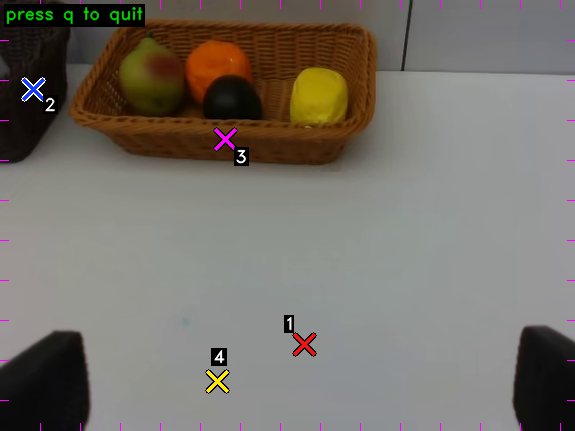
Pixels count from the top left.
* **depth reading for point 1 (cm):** 41.5
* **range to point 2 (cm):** 55.1
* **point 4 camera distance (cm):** 39.8
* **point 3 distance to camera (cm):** 51.3
